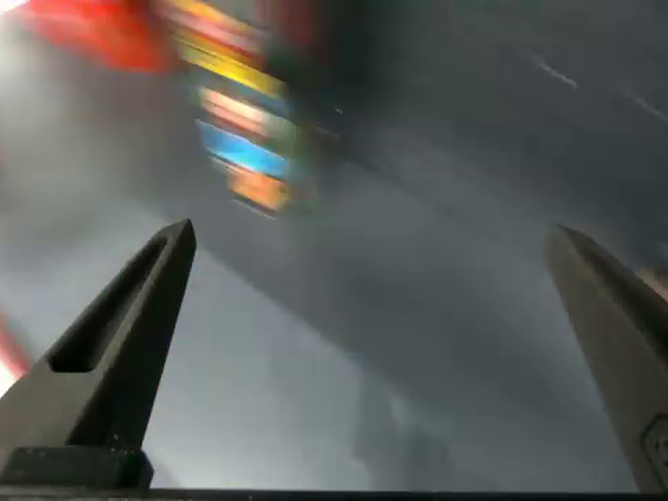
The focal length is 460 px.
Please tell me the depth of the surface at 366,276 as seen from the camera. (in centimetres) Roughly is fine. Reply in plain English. Close to 36 cm.
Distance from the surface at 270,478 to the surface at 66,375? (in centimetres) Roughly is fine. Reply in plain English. It's about 24 cm.
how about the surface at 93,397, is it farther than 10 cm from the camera No
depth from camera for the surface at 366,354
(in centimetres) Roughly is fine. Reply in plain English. The camera is 32 cm from the surface at 366,354.
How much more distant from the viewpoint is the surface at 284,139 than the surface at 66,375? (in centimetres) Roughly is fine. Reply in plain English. by 26 cm
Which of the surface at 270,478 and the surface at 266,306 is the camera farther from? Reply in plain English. The surface at 266,306 is more distant.
